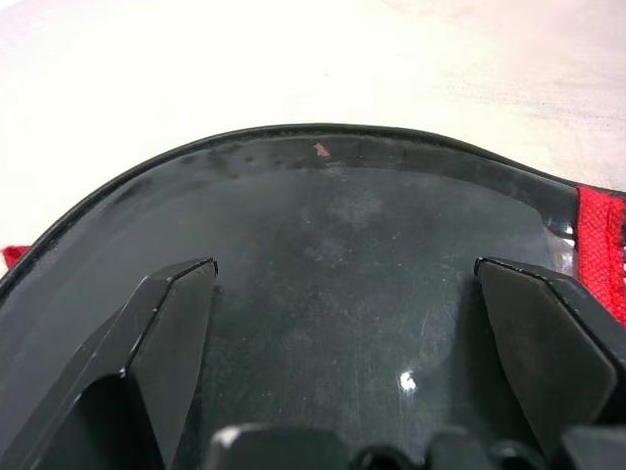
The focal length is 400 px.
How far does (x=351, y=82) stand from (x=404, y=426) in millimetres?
188

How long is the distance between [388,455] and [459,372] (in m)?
0.037

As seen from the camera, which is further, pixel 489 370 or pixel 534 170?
pixel 534 170

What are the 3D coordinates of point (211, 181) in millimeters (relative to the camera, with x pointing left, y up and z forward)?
(36, 19, 139)

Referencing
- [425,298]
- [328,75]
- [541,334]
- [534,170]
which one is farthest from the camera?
[328,75]

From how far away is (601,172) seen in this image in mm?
160

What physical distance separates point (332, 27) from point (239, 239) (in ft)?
0.717

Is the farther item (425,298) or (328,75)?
(328,75)

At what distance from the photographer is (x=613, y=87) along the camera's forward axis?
201 mm

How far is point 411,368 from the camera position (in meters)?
0.094

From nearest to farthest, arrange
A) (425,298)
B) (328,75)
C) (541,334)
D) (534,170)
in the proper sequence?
(541,334), (425,298), (534,170), (328,75)

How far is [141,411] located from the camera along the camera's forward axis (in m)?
0.061

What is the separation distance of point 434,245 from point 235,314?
6.0 cm

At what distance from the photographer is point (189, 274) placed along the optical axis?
0.284 ft

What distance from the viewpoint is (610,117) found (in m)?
0.185

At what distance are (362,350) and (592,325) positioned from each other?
0.164 feet

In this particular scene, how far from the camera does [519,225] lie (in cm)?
11.5

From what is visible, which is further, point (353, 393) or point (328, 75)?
point (328, 75)

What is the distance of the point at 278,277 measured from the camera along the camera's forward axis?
4.45 inches

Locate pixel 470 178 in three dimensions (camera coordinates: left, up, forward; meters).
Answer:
(-0.051, 0.018, 0.127)

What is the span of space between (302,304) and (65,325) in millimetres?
63

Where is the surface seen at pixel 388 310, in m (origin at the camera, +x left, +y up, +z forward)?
(-0.020, -0.020, 0.104)

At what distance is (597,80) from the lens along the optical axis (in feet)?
0.679
